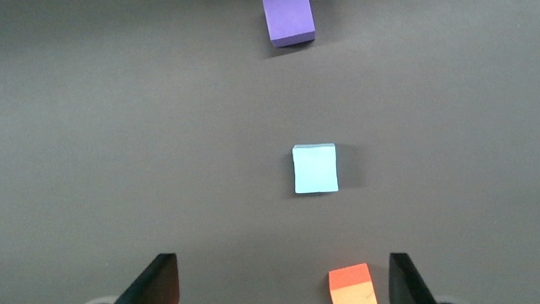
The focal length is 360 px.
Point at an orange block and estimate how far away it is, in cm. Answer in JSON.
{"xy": [356, 296], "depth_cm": 50.7}
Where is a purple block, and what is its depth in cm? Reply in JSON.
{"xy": [288, 16], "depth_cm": 48.3}
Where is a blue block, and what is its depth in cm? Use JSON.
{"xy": [315, 168], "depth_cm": 49.8}
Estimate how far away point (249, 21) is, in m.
0.540
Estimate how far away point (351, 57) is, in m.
0.537
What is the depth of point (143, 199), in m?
0.570
